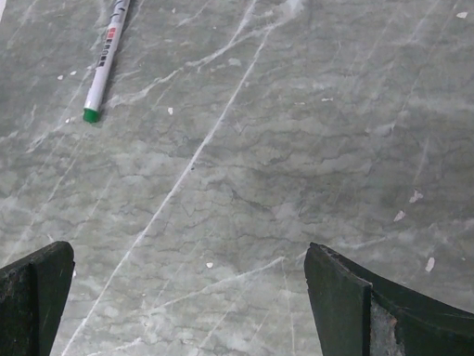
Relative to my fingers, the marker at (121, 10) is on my left.
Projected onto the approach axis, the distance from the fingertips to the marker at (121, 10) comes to 21.0 cm.
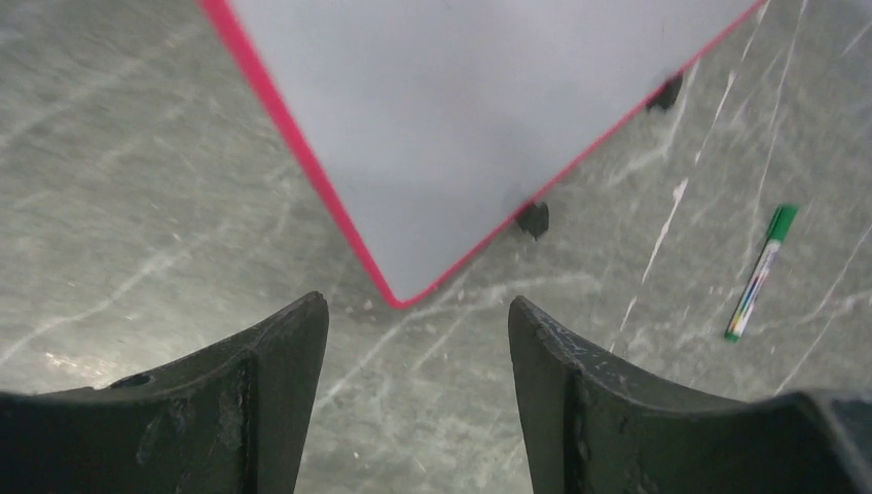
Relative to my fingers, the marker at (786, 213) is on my right.
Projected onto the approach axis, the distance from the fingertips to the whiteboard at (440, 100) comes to 7.7 cm.
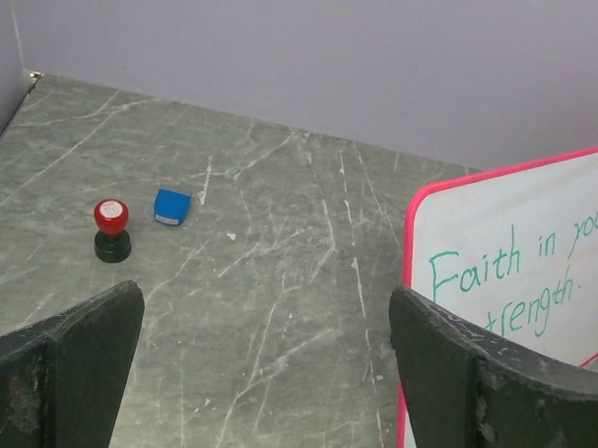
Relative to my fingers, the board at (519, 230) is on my right.
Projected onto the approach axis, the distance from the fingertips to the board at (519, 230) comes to 18.1 cm.
